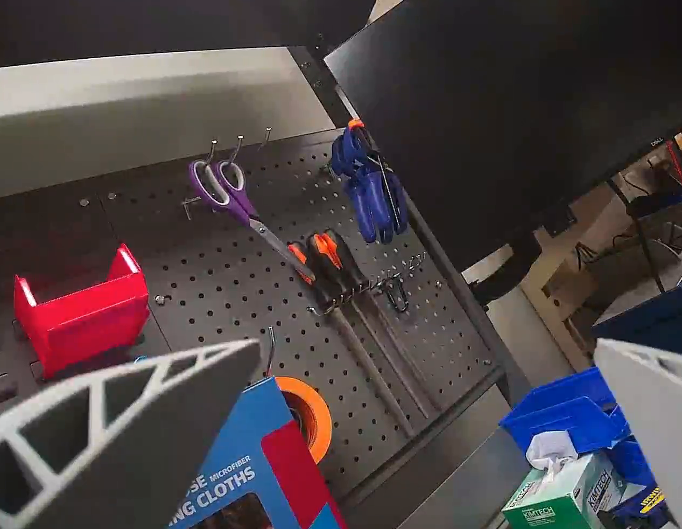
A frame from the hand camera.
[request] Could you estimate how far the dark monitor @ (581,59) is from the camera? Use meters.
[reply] 0.599 meters.
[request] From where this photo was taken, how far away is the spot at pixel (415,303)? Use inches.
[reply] The camera is 33.5 inches from the spot at pixel (415,303).
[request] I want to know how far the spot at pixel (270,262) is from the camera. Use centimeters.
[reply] 75.8 centimeters from the camera.
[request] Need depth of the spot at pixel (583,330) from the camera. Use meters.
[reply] It's roughly 1.131 meters from the lens.
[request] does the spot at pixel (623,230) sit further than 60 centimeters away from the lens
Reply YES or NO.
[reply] YES
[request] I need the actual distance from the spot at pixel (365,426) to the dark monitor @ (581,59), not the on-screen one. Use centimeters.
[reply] About 56.0 centimeters, straight-line.
